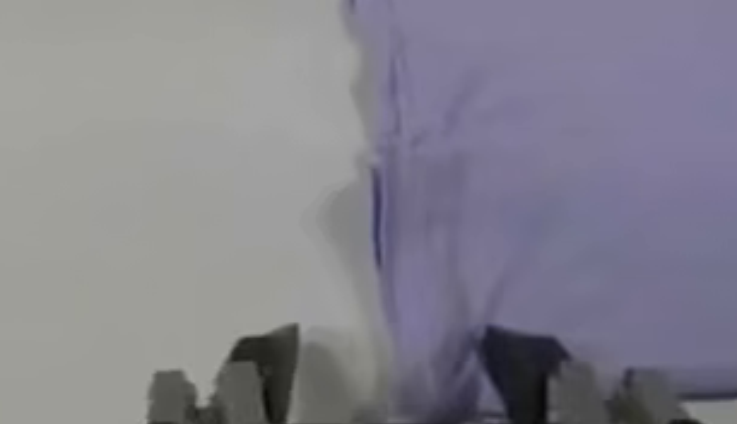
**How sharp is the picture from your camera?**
Blurry and low in detail

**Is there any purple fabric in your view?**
Yes, there is purple fabric in view.

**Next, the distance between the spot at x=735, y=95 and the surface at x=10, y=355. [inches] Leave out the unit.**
12.7

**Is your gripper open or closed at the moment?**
Open

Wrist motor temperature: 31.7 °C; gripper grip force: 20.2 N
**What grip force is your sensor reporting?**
The grip force reading is 20.2 N.

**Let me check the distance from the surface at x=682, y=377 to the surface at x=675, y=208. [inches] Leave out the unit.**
2.7

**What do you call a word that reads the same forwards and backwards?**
A palindrome

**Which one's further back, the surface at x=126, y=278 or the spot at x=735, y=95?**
spot at x=735, y=95

